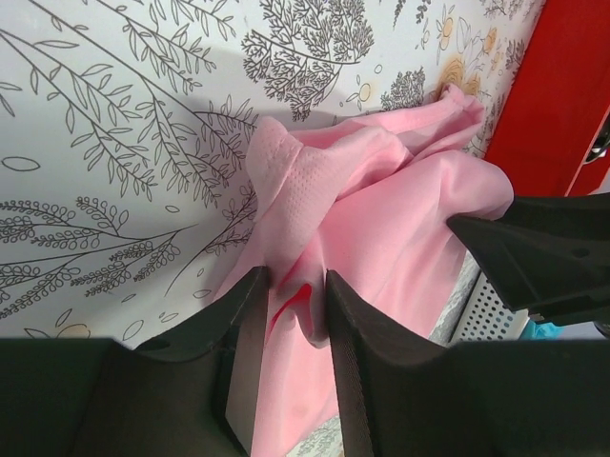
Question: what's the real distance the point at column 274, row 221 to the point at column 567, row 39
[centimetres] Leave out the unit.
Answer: 32.0

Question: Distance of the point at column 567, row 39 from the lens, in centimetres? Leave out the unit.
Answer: 30.2

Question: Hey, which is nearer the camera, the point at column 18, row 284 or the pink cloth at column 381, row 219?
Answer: point at column 18, row 284

